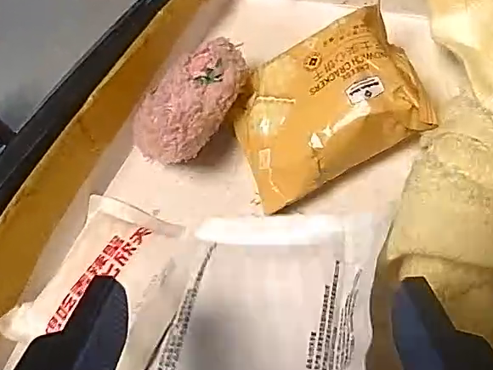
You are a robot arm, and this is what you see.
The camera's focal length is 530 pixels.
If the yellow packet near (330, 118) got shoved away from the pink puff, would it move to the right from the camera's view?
yes

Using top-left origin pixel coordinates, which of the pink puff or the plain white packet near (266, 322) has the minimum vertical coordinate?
the pink puff

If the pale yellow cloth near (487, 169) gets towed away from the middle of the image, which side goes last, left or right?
left

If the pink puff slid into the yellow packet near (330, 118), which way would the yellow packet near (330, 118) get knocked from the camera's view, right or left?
right

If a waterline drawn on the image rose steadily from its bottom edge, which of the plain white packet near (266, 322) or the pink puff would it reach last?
the pink puff

